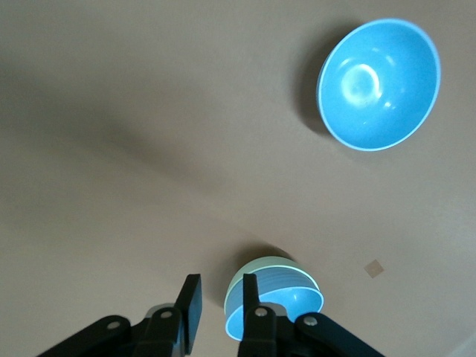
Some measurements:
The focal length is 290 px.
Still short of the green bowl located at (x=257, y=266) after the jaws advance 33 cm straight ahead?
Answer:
Nope
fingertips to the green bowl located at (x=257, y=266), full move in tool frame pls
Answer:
Right: 3.3 cm, down: 6.9 cm, forward: 21.3 cm
